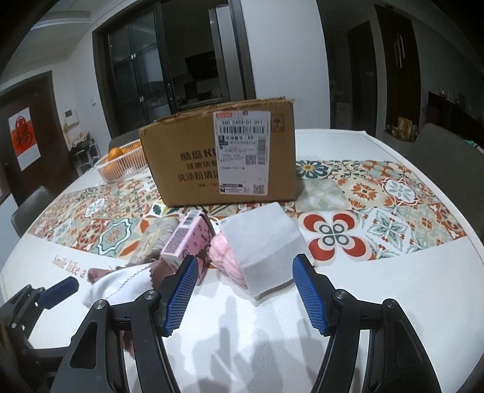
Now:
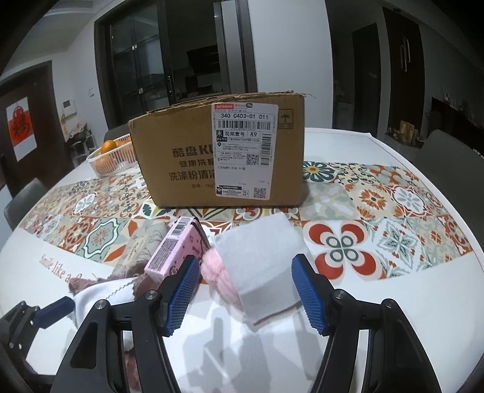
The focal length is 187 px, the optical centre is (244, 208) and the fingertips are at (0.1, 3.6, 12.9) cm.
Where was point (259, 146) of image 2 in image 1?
[256, 148]
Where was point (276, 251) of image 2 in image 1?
[273, 232]
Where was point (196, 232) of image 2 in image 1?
[204, 222]
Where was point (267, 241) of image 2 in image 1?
[264, 225]
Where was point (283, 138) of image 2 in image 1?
[276, 140]
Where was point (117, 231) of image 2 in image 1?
[130, 229]
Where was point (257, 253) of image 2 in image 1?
[256, 234]
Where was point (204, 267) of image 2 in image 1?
[212, 250]
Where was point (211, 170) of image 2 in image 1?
[215, 170]
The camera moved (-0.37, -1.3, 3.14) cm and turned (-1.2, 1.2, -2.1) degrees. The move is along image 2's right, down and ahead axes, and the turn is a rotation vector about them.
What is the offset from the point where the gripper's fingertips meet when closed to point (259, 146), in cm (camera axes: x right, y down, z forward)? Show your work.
In image 1: (256, 148)
Lens distortion: small
Without the rotation = (256, 148) rotated by (1.2, -1.2, 2.1) degrees = (254, 144)
Shift in x = 254 − 259 = -5 px, too small to triangulate
Estimated depth ≈ 20.6 cm
Right of the camera ≈ 1.7 cm
Down from the camera ≈ -7.1 cm
Offset = (right, down, depth) − fingertips = (1.7, -7.1, 20.6) − (0.1, 3.6, 12.9) = (1.6, -10.7, 7.7) cm
Is that point where the fingertips would close? no
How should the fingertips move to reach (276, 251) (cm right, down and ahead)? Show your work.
In image 1: (273, 232)
Lens distortion: small
Without the rotation = (273, 232) rotated by (1.2, -1.2, 2.1) degrees = (268, 229)
Shift in y = 229 − 251 = -22 px
Pixels from centre = 229 − 208 = 21 px
Depth = (focal length × move down − pixels from centre × move ahead) / shift = (187 × (-1.3) − 21 × 3.14) / (-22) = (-243.1 − 65.94) / (-22) = -309.04 / (-22) = 14.0 cm
Right of the camera = (x − centre x) × depth / focal length = (276 − 244) × 14.0 / 187 = 2.4 cm
Down from the camera = (y − centre y) × depth / focal length = (251 − 208) × 14.0 / 187 = 3.2 cm
Offset = (right, down, depth) − fingertips = (2.4, 3.2, 14.0) − (0.1, 3.6, 12.9) = (2.3, -0.4, 1.1) cm
Is that point where the fingertips would close? maybe
